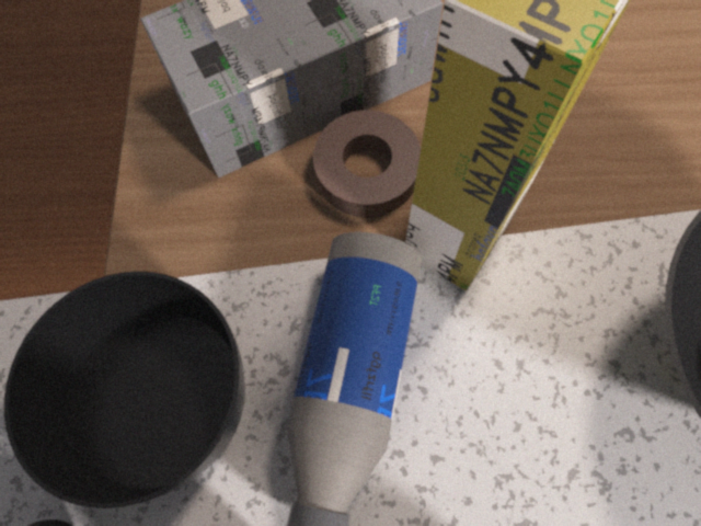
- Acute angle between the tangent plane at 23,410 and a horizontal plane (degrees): 84°
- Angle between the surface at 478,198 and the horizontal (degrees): 90°
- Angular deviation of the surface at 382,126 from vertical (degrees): 90°
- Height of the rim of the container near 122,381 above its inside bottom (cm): 5.0 cm
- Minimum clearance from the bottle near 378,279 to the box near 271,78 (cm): 9.0 cm
